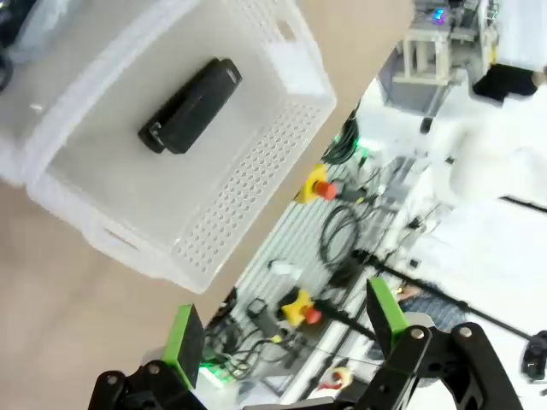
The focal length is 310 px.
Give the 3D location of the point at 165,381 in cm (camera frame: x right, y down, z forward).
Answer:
(-3.2, 5.4, 8.5)

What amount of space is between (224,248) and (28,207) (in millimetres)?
209

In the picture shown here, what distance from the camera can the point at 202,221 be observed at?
1.195ft

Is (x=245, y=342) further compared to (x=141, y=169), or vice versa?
(x=245, y=342)

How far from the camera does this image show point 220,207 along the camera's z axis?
365 millimetres

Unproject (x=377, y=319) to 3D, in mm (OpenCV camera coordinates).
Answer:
(46, 45, 118)

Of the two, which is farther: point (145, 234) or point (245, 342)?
point (245, 342)

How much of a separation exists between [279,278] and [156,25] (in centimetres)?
72.9

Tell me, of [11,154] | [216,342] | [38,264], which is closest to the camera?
[11,154]

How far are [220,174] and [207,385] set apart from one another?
53.3 centimetres

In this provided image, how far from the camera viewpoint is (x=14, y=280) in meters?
0.223

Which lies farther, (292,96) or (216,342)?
(216,342)

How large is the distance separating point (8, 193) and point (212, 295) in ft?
1.093

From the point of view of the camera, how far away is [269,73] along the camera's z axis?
389mm

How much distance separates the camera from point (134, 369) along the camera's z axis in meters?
0.381

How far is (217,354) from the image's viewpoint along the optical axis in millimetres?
686

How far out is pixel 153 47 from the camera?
272 millimetres

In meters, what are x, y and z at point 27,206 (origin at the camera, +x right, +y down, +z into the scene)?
(-0.215, -0.005, 0.221)

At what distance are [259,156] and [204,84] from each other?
11.6cm

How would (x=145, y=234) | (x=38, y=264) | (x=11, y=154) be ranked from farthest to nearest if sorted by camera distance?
1. (x=145, y=234)
2. (x=38, y=264)
3. (x=11, y=154)

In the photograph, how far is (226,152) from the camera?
1.311 ft

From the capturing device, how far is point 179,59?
0.985 ft

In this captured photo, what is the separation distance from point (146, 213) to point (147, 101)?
0.407 ft
